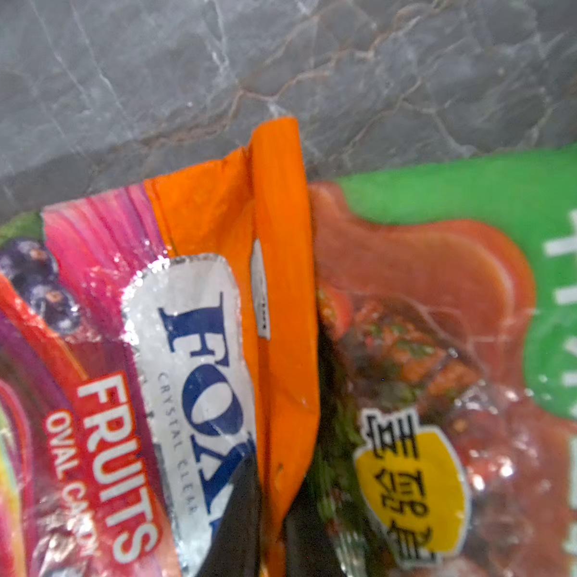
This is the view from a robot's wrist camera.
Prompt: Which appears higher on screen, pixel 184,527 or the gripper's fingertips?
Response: In the picture, the gripper's fingertips appear higher than pixel 184,527.

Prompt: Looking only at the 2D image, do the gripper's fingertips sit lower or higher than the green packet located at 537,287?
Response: The gripper's fingertips are lower in the 2D image.

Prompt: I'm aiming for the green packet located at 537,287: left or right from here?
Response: Looks like right.

